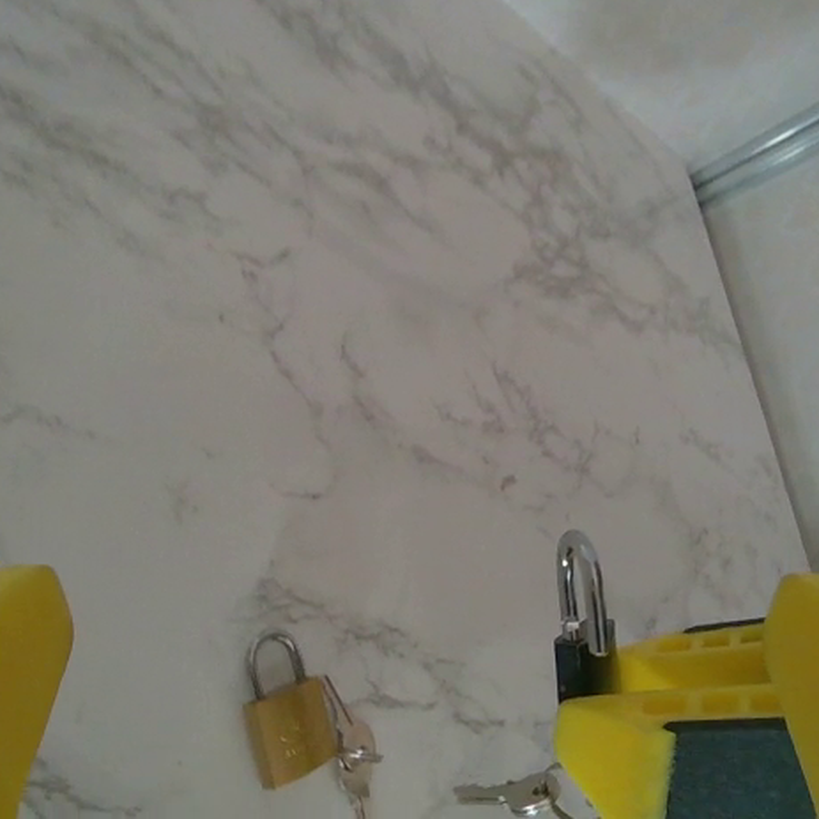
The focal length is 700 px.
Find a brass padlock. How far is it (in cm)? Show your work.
Pixel: (292, 734)
Edges: (265, 632), (302, 775)
Size in pixels = √((302 − 265)² + (775 − 632)²) = 148 px
Physical size ≈ 4.2 cm
Distance from the camera = focal length × physical size ÷ size in pixels = 700 × 4.2 ÷ 148 = 19.9 cm
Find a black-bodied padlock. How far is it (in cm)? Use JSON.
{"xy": [586, 641], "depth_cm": 18.7}
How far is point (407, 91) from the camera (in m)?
0.390
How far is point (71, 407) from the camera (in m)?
0.199
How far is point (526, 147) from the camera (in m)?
0.476
